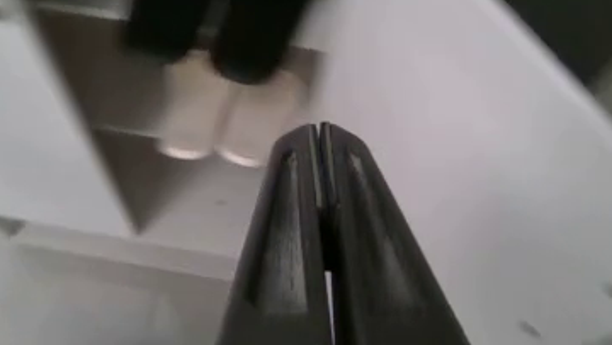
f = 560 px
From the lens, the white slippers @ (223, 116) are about 72.7cm away.
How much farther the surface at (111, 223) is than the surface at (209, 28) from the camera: 34.4cm.
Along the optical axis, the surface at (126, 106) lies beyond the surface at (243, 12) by 18.1cm.
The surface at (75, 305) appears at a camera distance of 105.2cm.
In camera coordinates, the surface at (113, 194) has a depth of 81.4cm.
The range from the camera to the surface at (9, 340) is 101.3cm.
